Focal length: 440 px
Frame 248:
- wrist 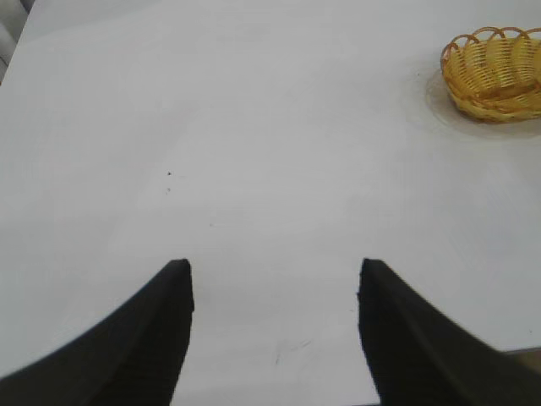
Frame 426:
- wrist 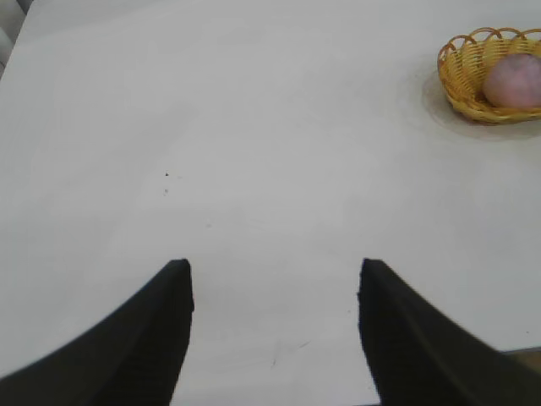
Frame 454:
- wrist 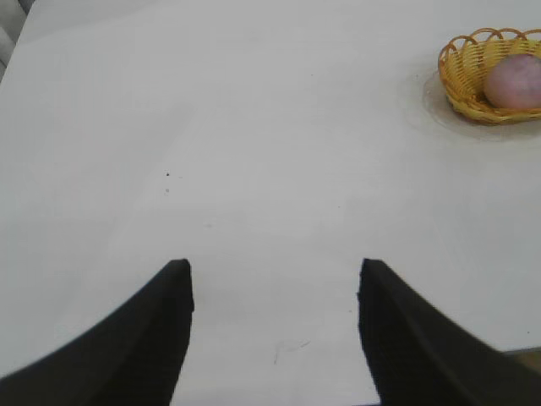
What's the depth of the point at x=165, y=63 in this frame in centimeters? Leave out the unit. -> 53
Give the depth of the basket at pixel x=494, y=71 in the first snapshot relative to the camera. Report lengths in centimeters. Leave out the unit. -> 47
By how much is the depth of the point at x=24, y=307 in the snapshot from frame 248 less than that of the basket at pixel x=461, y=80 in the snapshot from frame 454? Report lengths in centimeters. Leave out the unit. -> 12
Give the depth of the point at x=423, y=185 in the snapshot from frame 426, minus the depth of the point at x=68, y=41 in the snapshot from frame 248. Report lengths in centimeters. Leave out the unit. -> -13
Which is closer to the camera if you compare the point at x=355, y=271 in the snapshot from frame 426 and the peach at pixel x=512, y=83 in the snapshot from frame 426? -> point at x=355, y=271 in the snapshot from frame 426
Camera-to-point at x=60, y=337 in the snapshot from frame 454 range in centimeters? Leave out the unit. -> 34
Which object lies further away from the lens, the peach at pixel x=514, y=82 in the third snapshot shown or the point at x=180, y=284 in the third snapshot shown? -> peach at pixel x=514, y=82 in the third snapshot shown
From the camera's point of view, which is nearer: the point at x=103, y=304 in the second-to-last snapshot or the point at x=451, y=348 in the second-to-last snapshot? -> point at x=451, y=348 in the second-to-last snapshot
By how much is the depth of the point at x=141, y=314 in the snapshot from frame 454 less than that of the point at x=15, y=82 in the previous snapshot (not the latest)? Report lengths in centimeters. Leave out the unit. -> 42
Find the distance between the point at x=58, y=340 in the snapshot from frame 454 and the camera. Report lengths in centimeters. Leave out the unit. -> 34
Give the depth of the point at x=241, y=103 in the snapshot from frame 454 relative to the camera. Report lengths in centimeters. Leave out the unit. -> 49
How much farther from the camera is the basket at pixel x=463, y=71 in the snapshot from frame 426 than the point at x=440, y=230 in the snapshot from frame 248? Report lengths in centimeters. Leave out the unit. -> 9
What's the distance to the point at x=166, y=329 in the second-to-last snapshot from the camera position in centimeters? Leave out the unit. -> 10
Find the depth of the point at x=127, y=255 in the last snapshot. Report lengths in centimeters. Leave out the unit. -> 38
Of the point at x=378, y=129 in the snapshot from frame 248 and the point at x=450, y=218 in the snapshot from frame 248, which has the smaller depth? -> point at x=450, y=218 in the snapshot from frame 248
